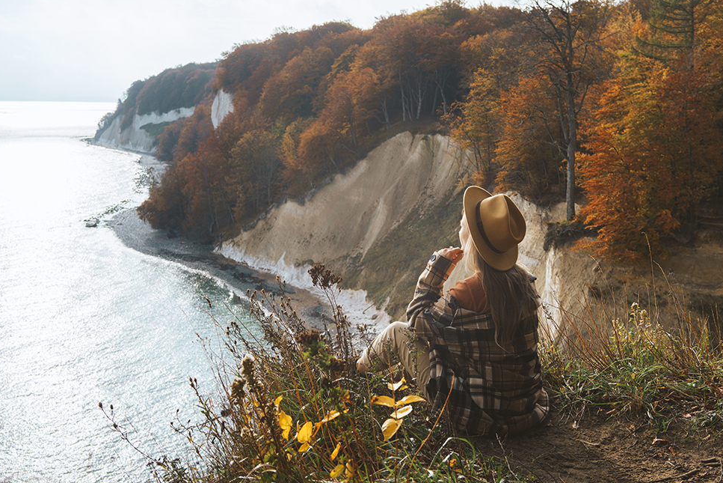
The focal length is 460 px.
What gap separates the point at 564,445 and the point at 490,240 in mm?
1534

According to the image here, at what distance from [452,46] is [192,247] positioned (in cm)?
3304

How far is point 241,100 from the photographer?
6292cm

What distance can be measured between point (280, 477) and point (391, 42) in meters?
42.7

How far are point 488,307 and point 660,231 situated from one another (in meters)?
16.2

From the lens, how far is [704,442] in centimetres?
299

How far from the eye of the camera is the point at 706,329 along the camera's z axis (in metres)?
3.80

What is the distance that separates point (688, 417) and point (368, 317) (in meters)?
26.9

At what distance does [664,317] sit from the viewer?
47.1 ft

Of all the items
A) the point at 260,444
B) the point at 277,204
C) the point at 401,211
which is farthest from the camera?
the point at 277,204

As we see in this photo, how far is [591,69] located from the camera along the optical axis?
20.3 meters

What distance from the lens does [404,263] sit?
103ft

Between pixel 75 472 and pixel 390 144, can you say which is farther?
pixel 390 144

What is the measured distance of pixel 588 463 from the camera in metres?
2.91

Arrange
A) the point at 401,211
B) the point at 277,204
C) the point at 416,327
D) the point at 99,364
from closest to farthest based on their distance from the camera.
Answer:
the point at 416,327, the point at 99,364, the point at 401,211, the point at 277,204

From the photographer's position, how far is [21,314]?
110ft

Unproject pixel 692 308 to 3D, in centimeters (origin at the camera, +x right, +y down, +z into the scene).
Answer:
(975, 196, 1326)

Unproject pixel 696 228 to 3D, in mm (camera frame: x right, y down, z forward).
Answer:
(11840, -478, 15932)

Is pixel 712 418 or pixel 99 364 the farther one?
pixel 99 364

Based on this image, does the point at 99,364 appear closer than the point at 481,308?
No

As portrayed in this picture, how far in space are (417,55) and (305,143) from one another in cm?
1262

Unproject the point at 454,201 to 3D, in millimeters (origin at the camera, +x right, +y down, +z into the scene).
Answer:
(6474, -2821, 31838)

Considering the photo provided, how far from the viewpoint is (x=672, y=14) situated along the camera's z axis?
70.4 feet
